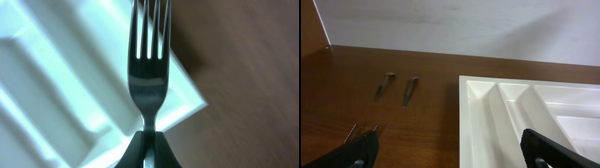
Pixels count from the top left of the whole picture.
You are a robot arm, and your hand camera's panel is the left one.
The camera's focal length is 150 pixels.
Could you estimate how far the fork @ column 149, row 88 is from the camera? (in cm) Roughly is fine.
9 centimeters
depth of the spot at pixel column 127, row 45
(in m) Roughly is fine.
0.24 meters
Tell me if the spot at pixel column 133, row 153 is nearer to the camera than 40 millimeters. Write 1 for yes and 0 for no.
0
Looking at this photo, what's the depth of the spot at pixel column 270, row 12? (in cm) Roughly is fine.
22 centimeters
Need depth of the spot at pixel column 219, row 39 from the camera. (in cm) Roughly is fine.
23 centimeters
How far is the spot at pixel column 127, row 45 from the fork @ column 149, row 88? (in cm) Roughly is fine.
16 centimeters
